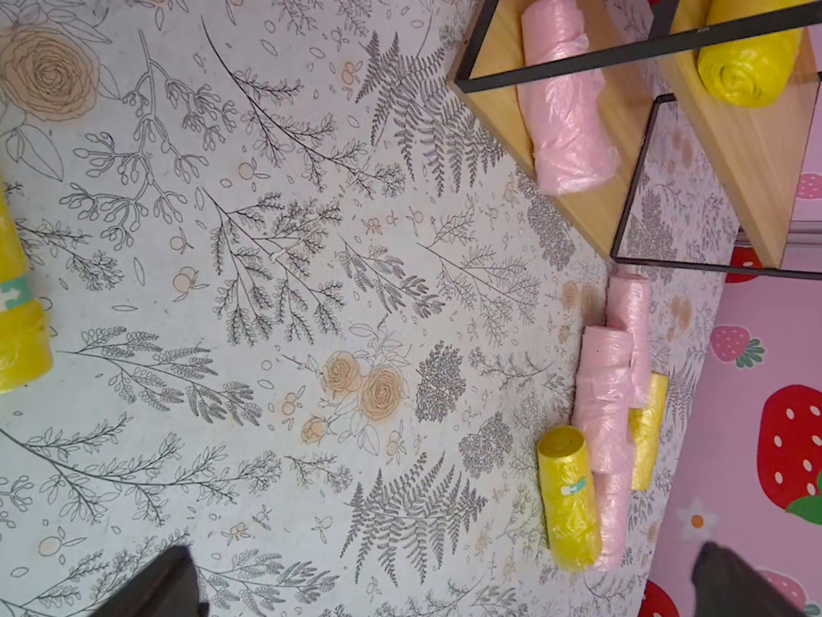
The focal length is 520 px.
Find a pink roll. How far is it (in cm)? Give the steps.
Position in the image: (601, 405)
Endpoints: (575, 401), (631, 400)
Span in the image = √((631 - 575)² + (401 - 400)²) = 56 px
Real span ≈ 5.6 cm
Depth = focal length × real span / span in the image = 520 × 5.6 / 56 = 52.0 cm
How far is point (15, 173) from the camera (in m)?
0.232
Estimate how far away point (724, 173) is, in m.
0.363
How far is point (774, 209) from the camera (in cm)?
43.9
